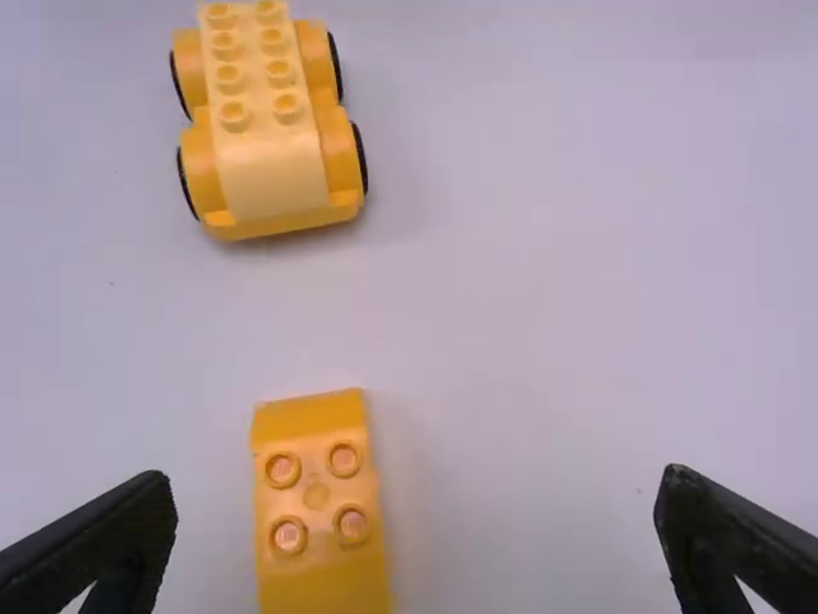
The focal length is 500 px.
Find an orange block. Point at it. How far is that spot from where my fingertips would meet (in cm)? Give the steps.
Where the fingertips would meet: pixel (414, 496), depth: about 9.5 cm
Orange block: pixel (315, 430), depth: about 13.4 cm
Forward = object depth - fingertip depth = 13.4 - 9.5 = 3.9 cm
Right of the fingertips: about -2.6 cm
Down from the fingertips: about -0.3 cm
Distance = sqrt(forward^2 + right^2 + down^2) = sqrt(3.9^2 + (-2.6)^2 + (-0.3)^2) = 4.7 cm
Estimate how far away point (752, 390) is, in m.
0.169
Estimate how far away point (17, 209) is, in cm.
18.3
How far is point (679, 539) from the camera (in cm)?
8.7
